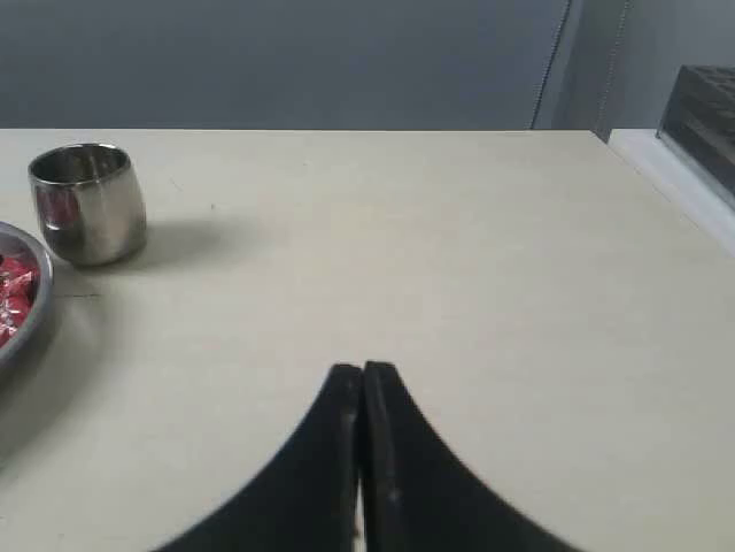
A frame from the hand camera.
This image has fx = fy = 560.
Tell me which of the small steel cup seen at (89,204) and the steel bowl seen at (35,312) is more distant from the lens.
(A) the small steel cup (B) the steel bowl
(A) the small steel cup
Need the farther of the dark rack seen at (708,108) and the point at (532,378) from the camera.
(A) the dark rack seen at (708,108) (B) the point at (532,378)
(A) the dark rack seen at (708,108)
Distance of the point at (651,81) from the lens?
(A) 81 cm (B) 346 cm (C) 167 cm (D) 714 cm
(A) 81 cm
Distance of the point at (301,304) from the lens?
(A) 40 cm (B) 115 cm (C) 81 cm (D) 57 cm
(A) 40 cm
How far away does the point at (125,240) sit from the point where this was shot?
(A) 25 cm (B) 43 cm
(B) 43 cm
